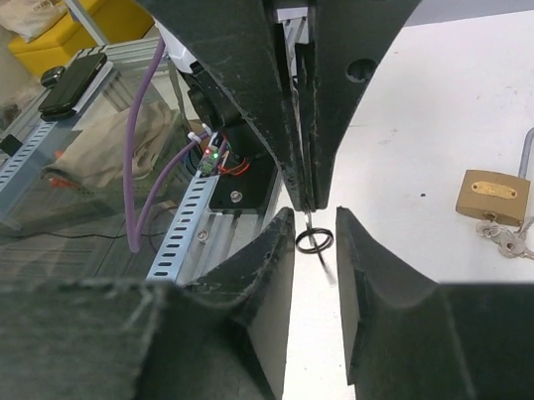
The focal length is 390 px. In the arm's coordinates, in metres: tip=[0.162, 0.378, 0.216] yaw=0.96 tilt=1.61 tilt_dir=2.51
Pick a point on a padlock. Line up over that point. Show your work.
Padlock: pixel (490, 196)
Spot straight below the gripper: (315, 215)
Error right in the image ≈ 0.113 m
Error up in the image ≈ 0.125 m
Image right, in the arm's axes = (cos(yaw), sin(yaw)) = (cos(0.96), sin(0.96)) = (0.574, 0.819)
Image up, in the arm's axes = (-sin(yaw), cos(yaw)) = (-0.819, 0.574)
Move = error right · image right + error up · image up = 0.113 · (0.574, 0.819) + 0.125 · (-0.819, 0.574) = (-0.038, 0.164) m
Target = tip + move = (0.162, 0.378) + (-0.038, 0.164) = (0.124, 0.542) m
Length of the move = √((-0.038)² + 0.164²) = 0.168 m
Lined up already (within 0.02 m)? 0.168 ≥ 0.02, so no
